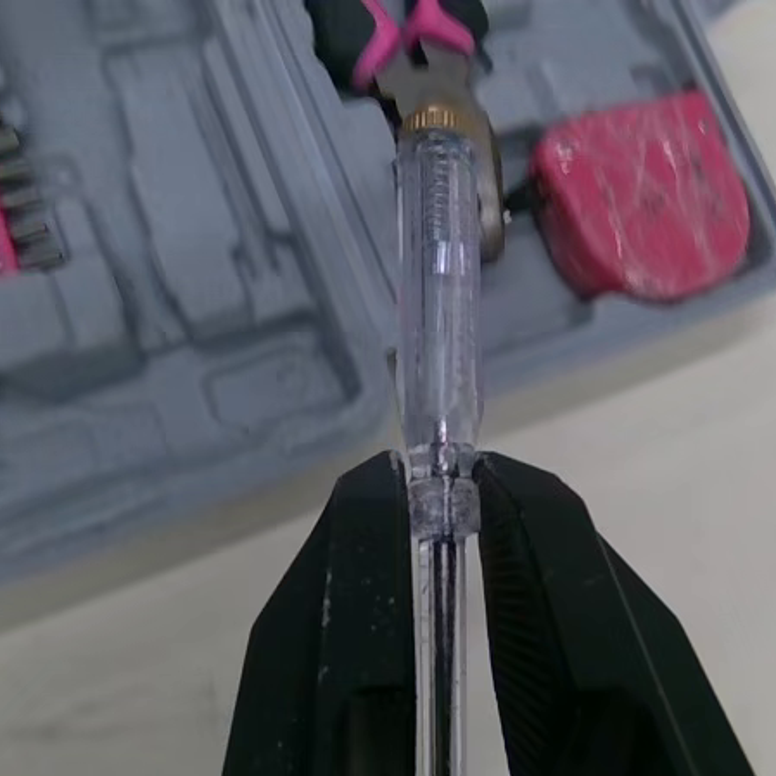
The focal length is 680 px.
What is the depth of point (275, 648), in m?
0.063
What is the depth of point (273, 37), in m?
0.166
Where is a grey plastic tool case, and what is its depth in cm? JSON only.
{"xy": [28, 419], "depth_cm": 14.7}
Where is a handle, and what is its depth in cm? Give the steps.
Pixel: (358, 35)
Endpoints: (315, 46), (400, 46)
Size in pixels = 400 - 315 = 85 px
Real size ≈ 2.2 cm
Depth = focal length × real size / size in pixels = 680 × 2.2 / 85 = 17.6 cm
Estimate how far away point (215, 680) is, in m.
0.154
